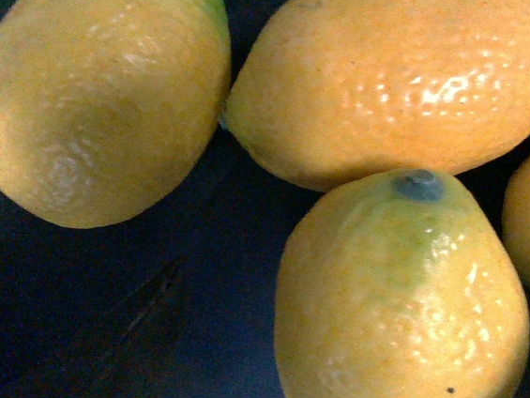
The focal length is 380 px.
In the left-right direction, the lemon at pixel <404, 306> is displaced from the claw by 0.9 cm right.
To grasp the deeper-orange fruit at pixel <394, 71>, the jaws have to slide right.
To face the deeper-orange fruit at pixel <394, 71> head-on, the arm should shift in its camera frame up.
